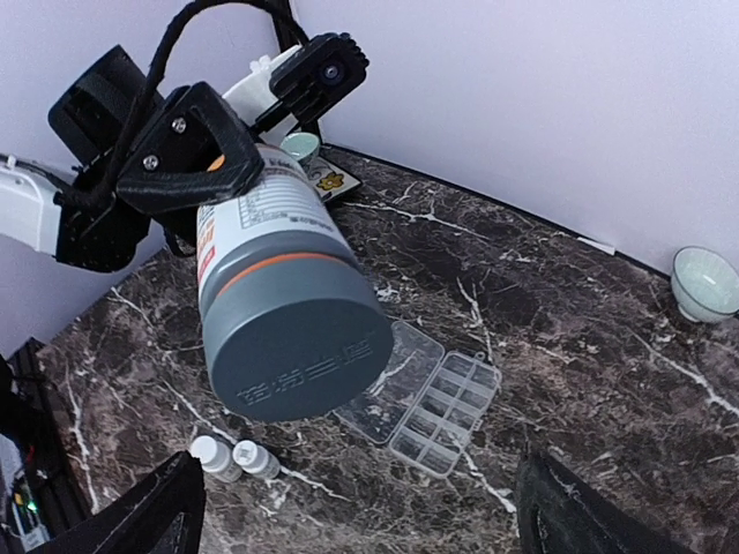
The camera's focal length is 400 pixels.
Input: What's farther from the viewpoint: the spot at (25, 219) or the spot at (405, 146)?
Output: spot at (405, 146)
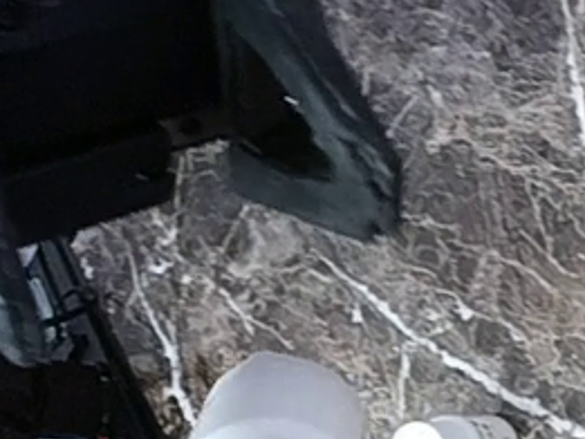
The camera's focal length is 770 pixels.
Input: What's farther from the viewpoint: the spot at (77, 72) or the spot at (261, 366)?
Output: spot at (77, 72)
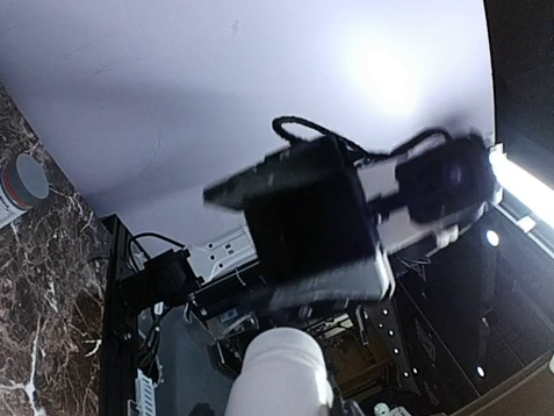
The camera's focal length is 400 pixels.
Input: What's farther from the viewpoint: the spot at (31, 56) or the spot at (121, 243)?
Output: spot at (121, 243)
